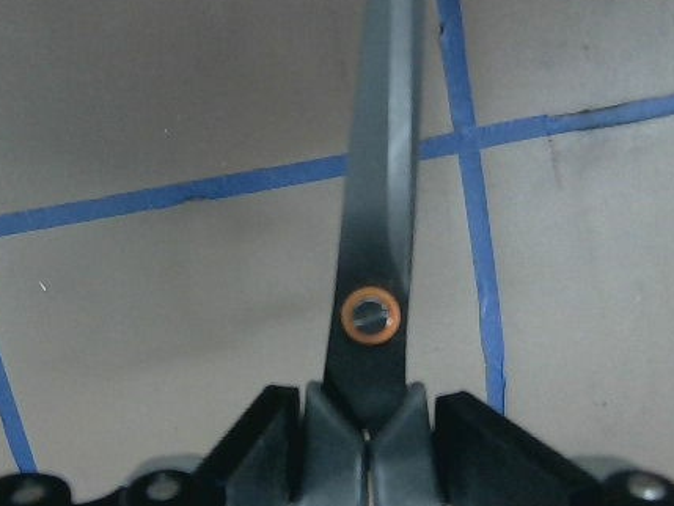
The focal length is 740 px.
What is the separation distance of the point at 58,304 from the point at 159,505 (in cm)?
26.3

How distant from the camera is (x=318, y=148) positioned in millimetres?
327

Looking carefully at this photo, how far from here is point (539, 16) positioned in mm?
317

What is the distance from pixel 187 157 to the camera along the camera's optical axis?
12.76 inches

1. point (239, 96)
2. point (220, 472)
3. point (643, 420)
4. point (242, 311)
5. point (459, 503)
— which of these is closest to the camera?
point (220, 472)

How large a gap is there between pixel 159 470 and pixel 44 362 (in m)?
0.266

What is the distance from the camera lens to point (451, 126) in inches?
12.91

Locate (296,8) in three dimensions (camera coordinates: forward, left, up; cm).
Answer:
(30.9, 1.7, 10.4)

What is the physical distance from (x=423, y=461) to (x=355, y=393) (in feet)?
0.057

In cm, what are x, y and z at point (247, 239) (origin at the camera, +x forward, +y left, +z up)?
(33.6, 4.1, 0.6)

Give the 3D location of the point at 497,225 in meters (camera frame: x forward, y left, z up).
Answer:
(0.342, -0.074, 0.013)

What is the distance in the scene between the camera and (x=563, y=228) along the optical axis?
1.131 ft

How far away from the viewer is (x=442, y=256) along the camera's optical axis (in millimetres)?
345

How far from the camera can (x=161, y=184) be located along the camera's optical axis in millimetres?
327

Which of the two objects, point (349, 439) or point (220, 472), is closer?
point (220, 472)

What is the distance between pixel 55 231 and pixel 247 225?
87 mm

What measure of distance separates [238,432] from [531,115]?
24.7cm

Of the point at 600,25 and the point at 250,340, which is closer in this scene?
the point at 600,25

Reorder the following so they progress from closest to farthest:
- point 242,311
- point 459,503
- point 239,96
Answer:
point 459,503 < point 239,96 < point 242,311

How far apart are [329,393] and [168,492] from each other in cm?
4.6

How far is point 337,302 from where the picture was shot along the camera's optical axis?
142 mm

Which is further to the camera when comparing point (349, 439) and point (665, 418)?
point (665, 418)

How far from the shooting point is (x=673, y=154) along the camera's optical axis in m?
0.339
